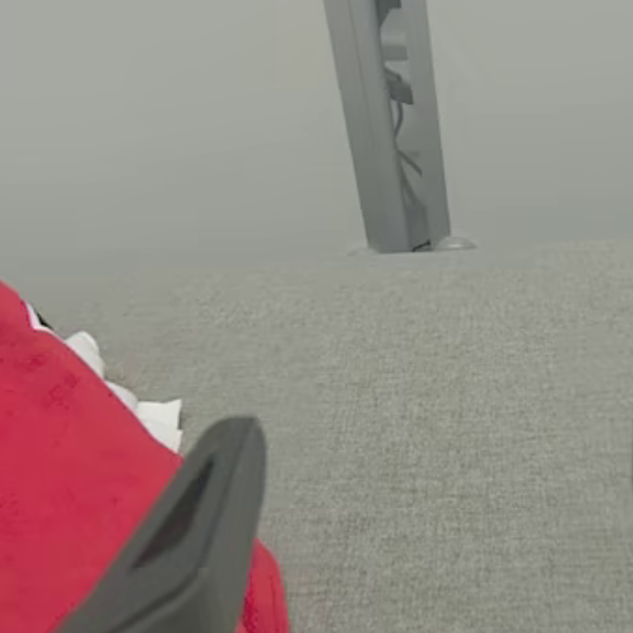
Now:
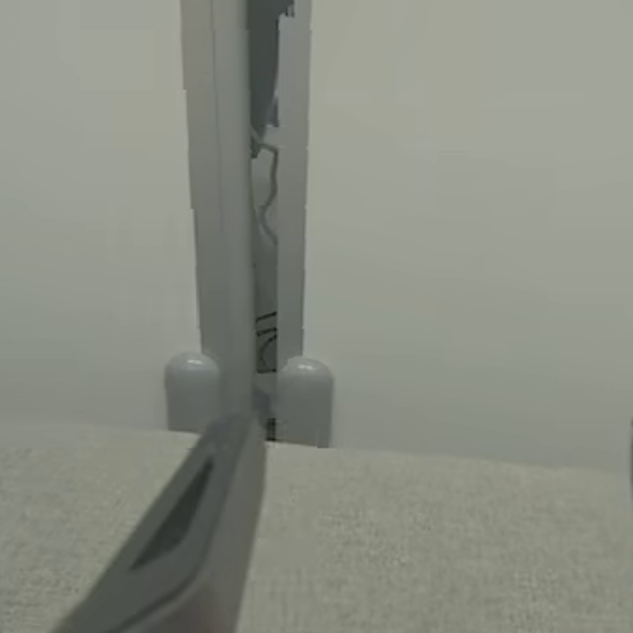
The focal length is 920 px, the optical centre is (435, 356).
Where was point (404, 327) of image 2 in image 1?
[533, 191]
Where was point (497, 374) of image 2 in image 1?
[619, 218]
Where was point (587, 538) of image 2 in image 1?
out of view
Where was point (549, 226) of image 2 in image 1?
out of view
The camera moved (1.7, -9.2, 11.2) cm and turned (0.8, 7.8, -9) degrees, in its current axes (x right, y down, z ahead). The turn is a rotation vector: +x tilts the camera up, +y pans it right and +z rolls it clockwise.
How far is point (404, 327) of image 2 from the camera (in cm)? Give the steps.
Same point in image 1: (533, 191)
Lens distortion: small
Without the rotation = (533, 191) rotated by (-0.8, -7.8, 9) degrees = (431, 213)
Disparity in y = 213 - 327 = -114 px
Pixels from centre = 213 - 356 = -143 px
Depth = (focal length * move down - pixels from centre * move ahead) / disparity = (920 * (-9.2) - (-143) * 11.2) / (-114) = (-8464 - (-1601.6)) / (-114) = -6862.4 / (-114) = 60.2 cm
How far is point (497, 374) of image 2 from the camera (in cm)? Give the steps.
Same point in image 1: (619, 218)
Lens distortion: small
Without the rotation = (619, 218) rotated by (-0.8, -7.8, 9) degrees = (510, 254)
Disparity in y = 254 - 374 = -120 px
Pixels from centre = 254 - 356 = -102 px
Depth = (focal length * move down - pixels from centre * move ahead) / disparity = (920 * (-9.2) - (-102) * 11.2) / (-120) = (-8464 - (-1142.4)) / (-120) = -7321.6 / (-120) = 61.0 cm
